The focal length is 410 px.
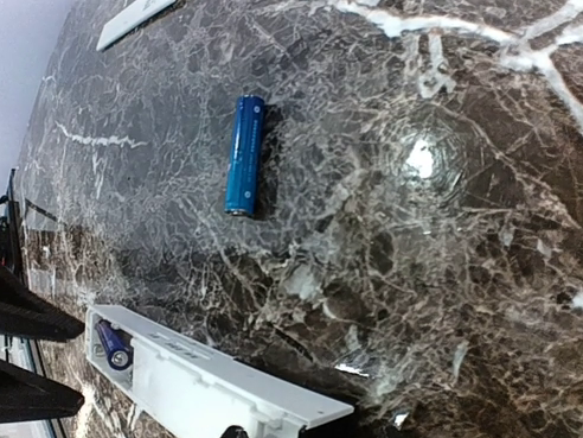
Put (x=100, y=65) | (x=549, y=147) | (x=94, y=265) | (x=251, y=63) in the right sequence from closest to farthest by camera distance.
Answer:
1. (x=549, y=147)
2. (x=251, y=63)
3. (x=94, y=265)
4. (x=100, y=65)

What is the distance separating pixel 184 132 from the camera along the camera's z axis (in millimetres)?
184

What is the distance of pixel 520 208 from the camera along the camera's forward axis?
0.081 metres

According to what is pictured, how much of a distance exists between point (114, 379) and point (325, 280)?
4.27 inches

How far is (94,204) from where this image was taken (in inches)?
10.21

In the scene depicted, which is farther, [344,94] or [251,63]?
[251,63]

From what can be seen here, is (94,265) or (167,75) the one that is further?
(94,265)

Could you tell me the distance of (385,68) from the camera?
0.112 m

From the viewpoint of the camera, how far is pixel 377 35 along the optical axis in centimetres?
11.6

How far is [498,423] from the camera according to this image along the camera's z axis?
7.5 cm

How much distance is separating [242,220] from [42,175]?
0.385 metres

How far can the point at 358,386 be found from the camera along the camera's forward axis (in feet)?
0.336

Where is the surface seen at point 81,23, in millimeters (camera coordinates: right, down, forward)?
(-273, -254, 437)

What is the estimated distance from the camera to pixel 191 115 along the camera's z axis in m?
0.183

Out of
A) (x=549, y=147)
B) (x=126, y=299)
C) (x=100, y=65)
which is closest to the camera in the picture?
(x=549, y=147)

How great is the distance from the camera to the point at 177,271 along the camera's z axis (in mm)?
171

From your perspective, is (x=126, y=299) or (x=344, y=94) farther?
(x=126, y=299)

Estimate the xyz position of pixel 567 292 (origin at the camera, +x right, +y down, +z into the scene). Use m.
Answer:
(0.058, 0.015, 0.071)

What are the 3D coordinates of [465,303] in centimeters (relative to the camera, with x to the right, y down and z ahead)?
(4.0, 1.9, 8.7)

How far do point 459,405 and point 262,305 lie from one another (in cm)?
7.1

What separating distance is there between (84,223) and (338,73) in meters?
0.224

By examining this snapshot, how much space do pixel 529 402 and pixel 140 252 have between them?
181mm
